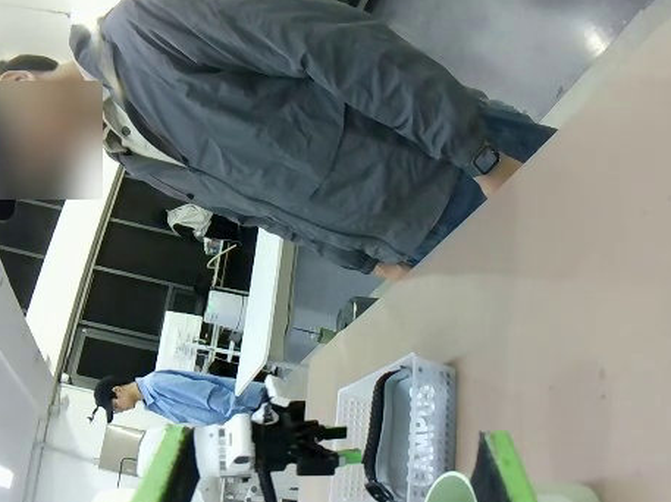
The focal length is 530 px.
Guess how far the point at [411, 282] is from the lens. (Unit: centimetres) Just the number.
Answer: 93.5
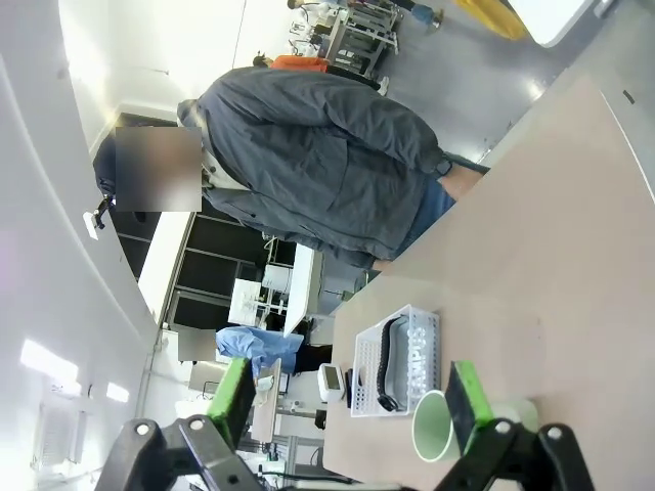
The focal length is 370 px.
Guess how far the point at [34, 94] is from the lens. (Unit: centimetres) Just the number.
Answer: 146.3
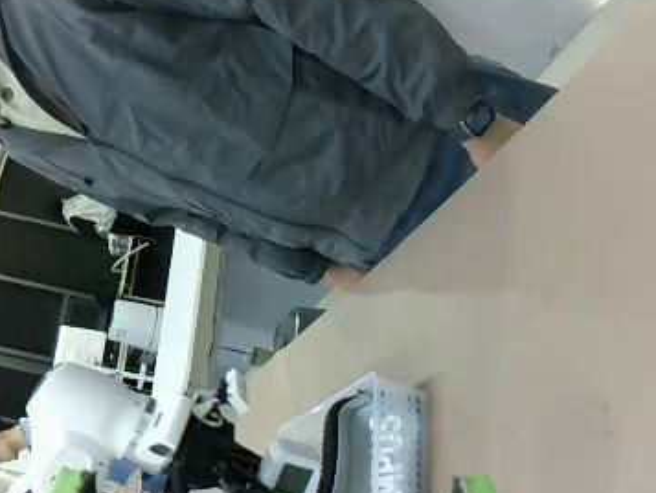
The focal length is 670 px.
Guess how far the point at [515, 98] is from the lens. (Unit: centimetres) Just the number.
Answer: 79.1
